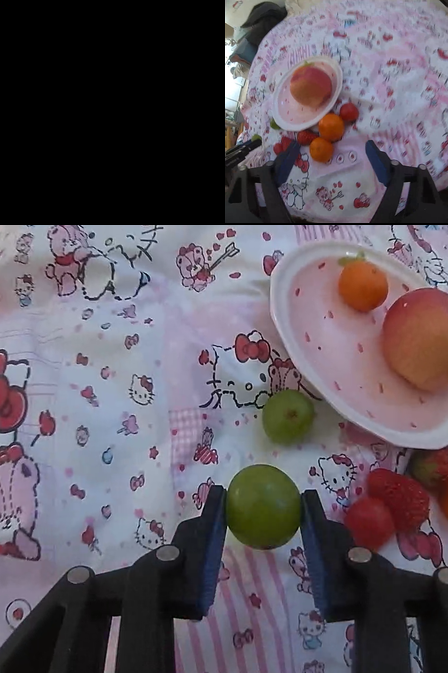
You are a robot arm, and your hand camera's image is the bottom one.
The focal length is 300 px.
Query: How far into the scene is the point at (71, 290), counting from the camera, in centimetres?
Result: 17.7 cm
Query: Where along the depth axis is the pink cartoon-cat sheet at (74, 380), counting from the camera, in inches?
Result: 6.5 in
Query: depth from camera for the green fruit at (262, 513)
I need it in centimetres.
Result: 10.2 cm
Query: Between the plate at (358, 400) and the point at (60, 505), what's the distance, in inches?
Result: 7.8 in
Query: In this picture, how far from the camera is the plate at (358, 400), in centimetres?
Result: 19.4 cm
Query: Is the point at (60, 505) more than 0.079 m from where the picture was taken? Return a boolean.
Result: true
